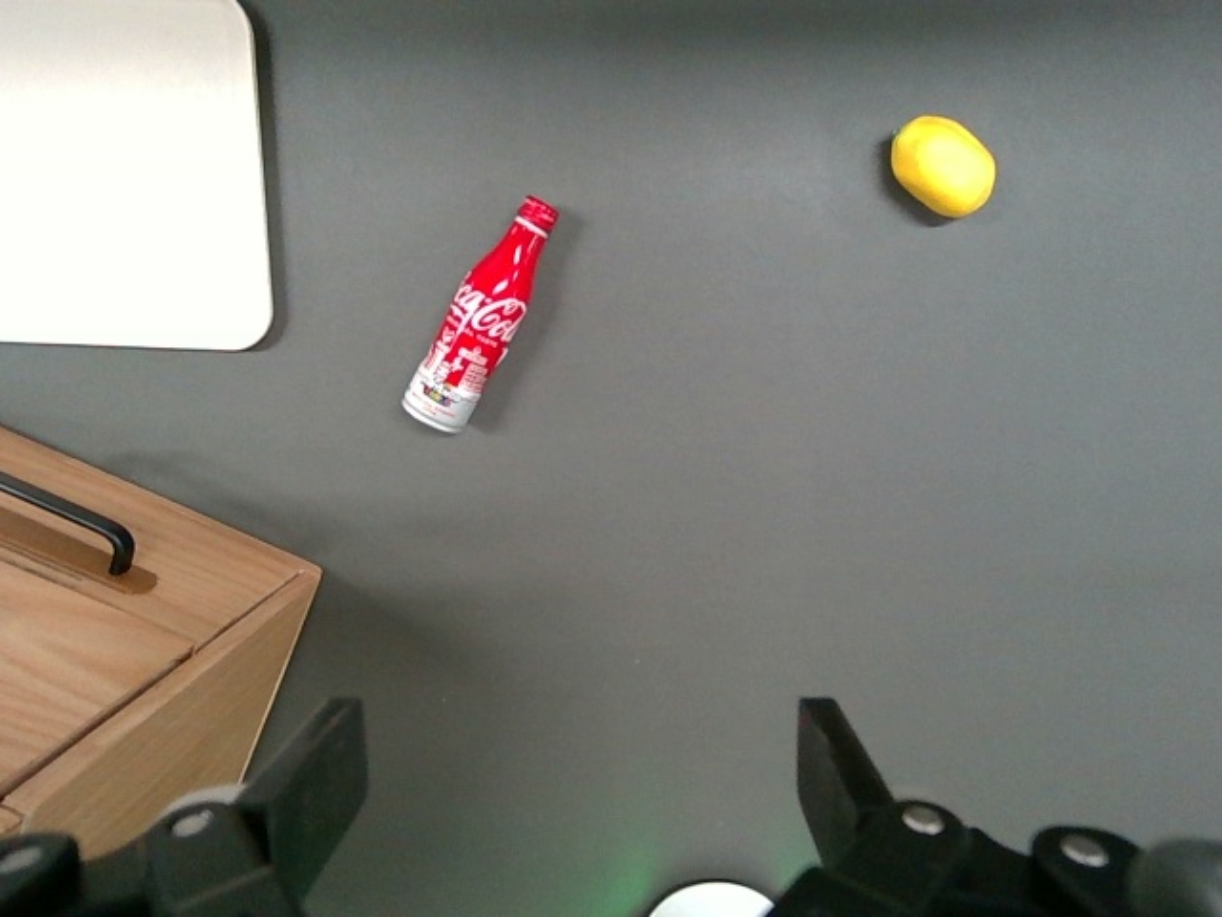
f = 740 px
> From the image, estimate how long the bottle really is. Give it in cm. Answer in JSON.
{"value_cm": 18.8}
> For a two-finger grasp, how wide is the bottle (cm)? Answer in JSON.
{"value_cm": 5.2}
